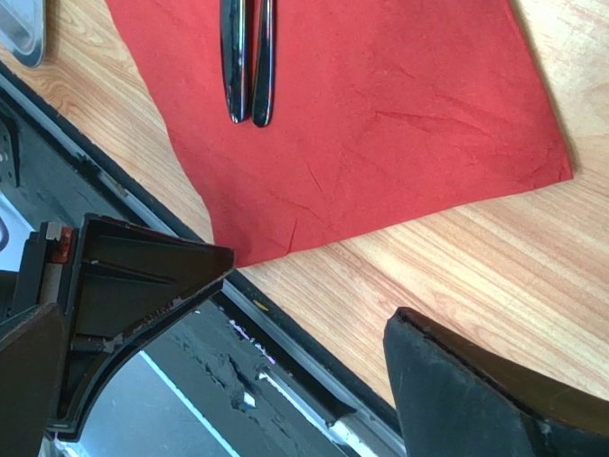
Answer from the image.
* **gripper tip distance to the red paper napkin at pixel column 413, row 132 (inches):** 4.6
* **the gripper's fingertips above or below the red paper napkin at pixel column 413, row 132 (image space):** below
